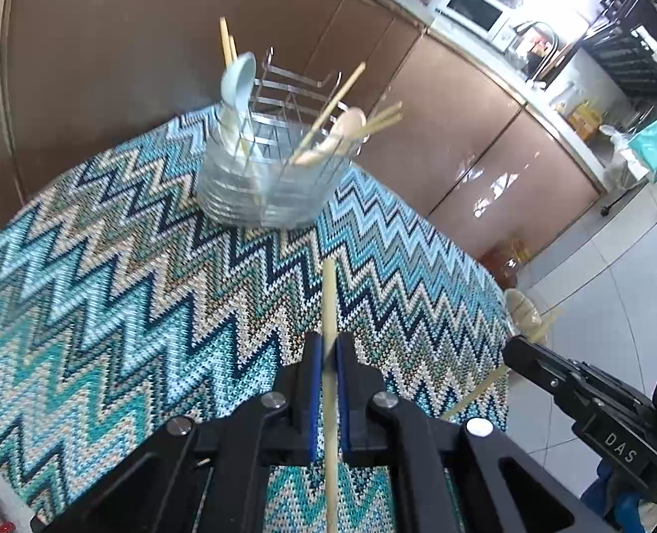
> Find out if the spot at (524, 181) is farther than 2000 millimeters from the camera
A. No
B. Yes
A.
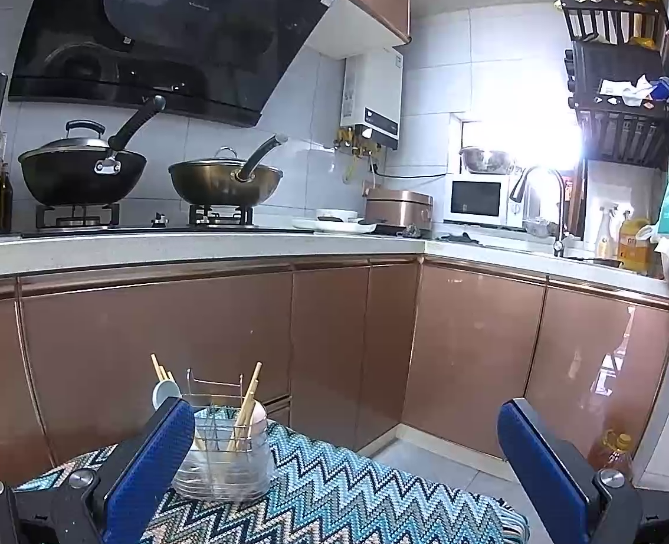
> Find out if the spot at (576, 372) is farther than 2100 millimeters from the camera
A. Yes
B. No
B.
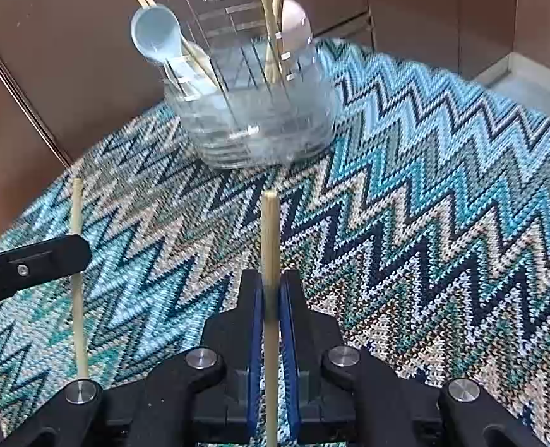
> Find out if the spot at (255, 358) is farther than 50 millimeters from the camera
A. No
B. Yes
B.
